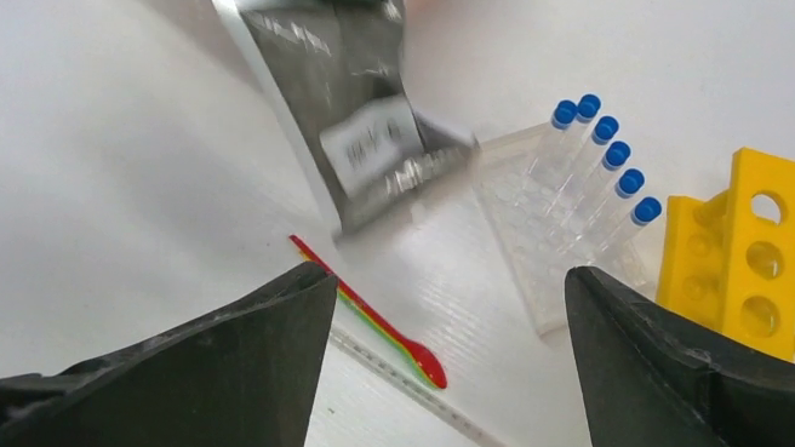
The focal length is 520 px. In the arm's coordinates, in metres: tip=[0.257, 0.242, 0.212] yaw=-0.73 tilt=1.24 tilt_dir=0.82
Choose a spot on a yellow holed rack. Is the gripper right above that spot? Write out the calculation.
Yellow holed rack: at (733, 286)
Going straight down, the gripper lands at: (431, 351)
Gap right in the picture ≈ 0.158 m
Gap up in the picture ≈ 0.025 m
Picture right, in the arm's axes = (cos(yaw), sin(yaw)) = (cos(-0.73), sin(-0.73)) = (0.745, -0.667)
Picture up, in the arm's axes = (-sin(yaw), cos(yaw)) = (0.667, 0.745)
Move = gap right × picture right + gap up × picture up = 0.158 × (0.745, -0.667) + 0.025 × (0.667, 0.745) = (0.134, -0.087) m
New position = tip + move = (0.257, 0.242) + (0.134, -0.087) = (0.391, 0.155) m
Length of the move = √(0.134² + (-0.087)²) = 0.160 m
Lined up (within 0.02 m)? 0.160 ≥ 0.02, so no
